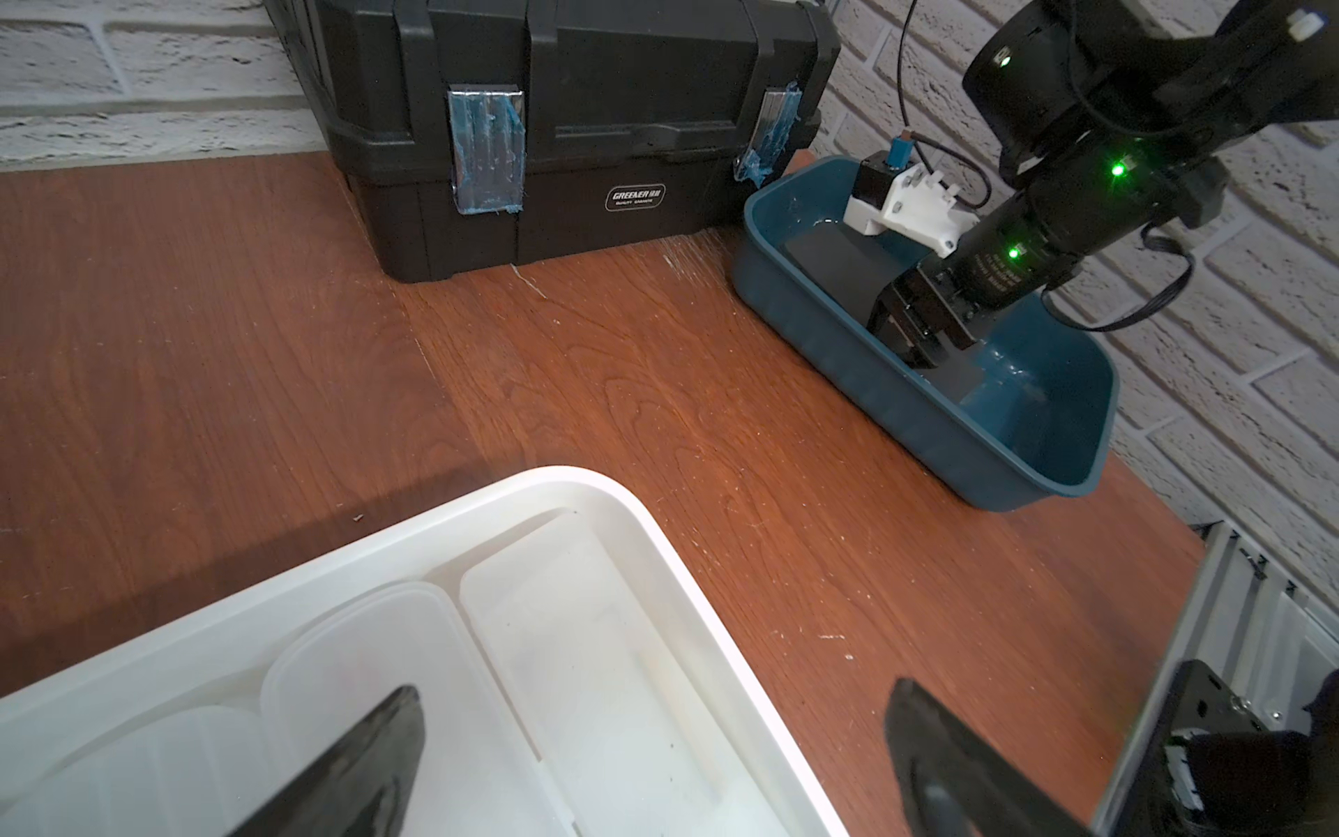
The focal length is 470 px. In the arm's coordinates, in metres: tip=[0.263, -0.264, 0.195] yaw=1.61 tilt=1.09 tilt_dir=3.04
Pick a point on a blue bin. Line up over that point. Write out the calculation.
Blue bin: at (834, 347)
Going straight down, the gripper lands at: (574, 741)
Gap right in the image: about 0.194 m
Gap up in the image: about 0.274 m
Image right, in the arm's axes = (cos(yaw), sin(yaw)) = (cos(1.61), sin(1.61)) = (-0.039, 0.999)
Image up, in the arm's axes = (-sin(yaw), cos(yaw)) = (-0.999, -0.039)
Move = gap right * image right + gap up * image up = 0.194 * (-0.039, 0.999) + 0.274 * (-0.999, -0.039) = (-0.281, 0.183) m
Target = tip + move = (0.263, -0.264) + (-0.281, 0.183) = (-0.018, -0.081) m
Length of the move = sqrt((-0.281)^2 + 0.183^2) = 0.335 m
Lined up before moving (within 0.02 m)? 0.335 >= 0.02, so no
